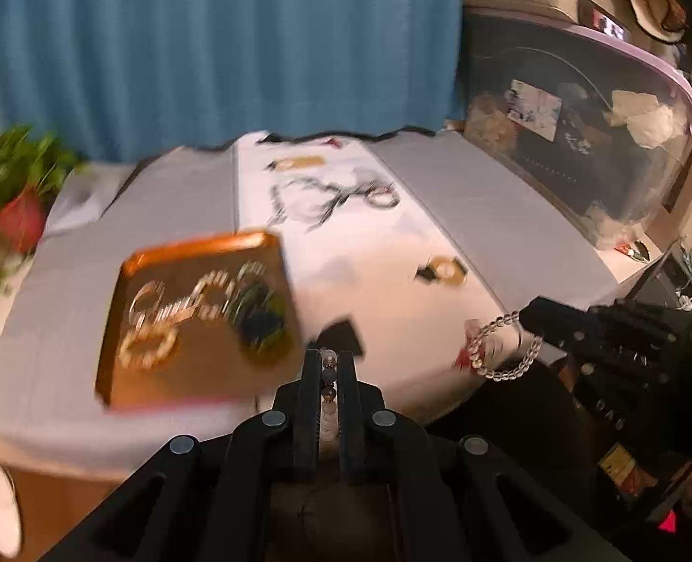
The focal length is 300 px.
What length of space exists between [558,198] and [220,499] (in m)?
0.766

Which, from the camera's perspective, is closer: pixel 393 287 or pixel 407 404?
pixel 407 404

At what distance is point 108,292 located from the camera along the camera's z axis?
34.2cm

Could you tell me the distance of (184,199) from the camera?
1.669ft

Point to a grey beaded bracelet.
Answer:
(329, 380)

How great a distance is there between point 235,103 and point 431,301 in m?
0.636

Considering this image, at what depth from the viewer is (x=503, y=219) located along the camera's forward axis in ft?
1.669

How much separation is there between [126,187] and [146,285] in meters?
0.395

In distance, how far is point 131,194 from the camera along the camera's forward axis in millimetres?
535

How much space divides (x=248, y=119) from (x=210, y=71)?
175 millimetres

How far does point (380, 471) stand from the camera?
61 mm

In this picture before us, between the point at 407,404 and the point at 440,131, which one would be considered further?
the point at 440,131

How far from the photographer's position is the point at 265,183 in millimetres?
551

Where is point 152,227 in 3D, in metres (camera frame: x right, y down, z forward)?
(-0.343, -0.097, 0.450)

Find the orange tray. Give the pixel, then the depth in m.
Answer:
(199,380), 0.276 m

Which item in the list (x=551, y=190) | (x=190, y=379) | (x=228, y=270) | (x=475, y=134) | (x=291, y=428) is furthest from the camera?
(x=475, y=134)

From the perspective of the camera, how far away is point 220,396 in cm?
26.6

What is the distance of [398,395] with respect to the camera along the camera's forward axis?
0.292 m

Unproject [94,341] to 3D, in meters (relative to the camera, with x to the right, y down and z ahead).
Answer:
(-0.328, 0.080, 0.285)
